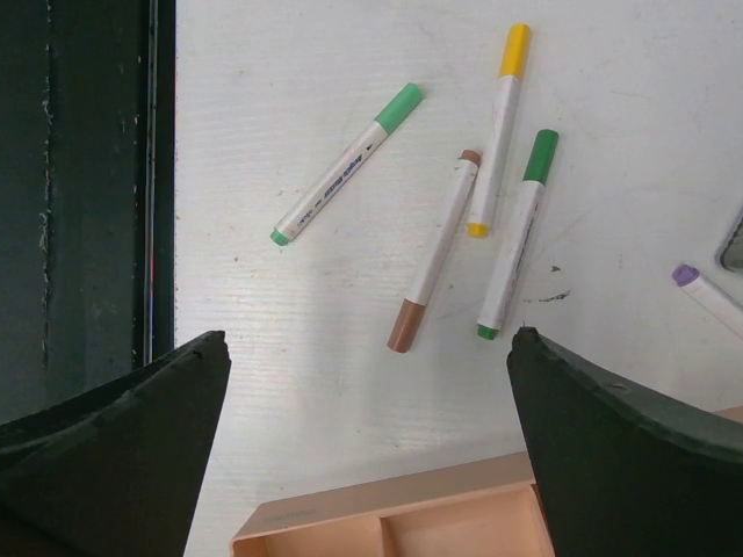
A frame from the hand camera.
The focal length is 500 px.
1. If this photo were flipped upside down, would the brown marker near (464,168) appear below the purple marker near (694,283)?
Yes.
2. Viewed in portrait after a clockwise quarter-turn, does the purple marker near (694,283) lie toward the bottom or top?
Bottom.
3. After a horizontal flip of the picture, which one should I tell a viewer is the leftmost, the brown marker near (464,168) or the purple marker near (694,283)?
The purple marker.
